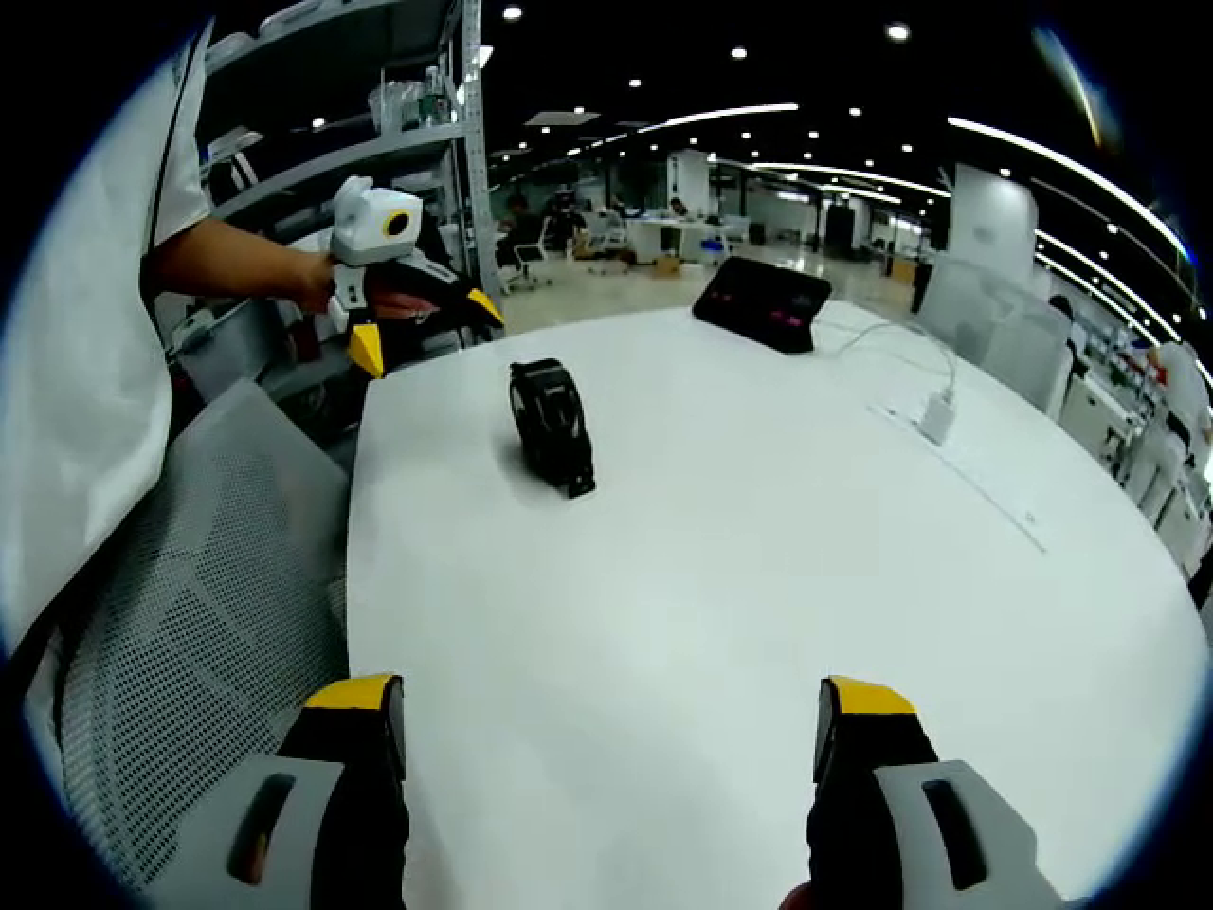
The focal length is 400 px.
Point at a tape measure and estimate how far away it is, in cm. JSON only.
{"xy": [552, 425], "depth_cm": 29.9}
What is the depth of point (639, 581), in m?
0.241
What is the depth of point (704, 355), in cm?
49.9
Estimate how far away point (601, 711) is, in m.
0.179
